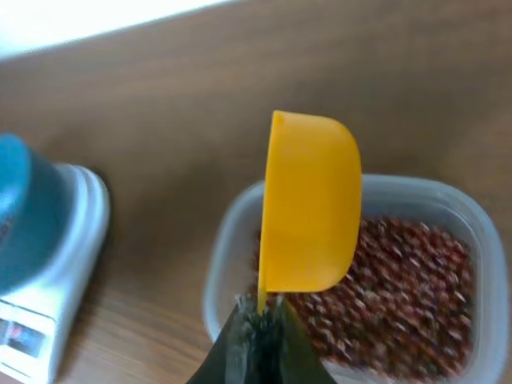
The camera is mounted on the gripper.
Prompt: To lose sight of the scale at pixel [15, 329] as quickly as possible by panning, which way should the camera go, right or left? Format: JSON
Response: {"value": "right"}

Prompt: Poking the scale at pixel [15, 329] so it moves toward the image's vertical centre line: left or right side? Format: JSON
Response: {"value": "left"}

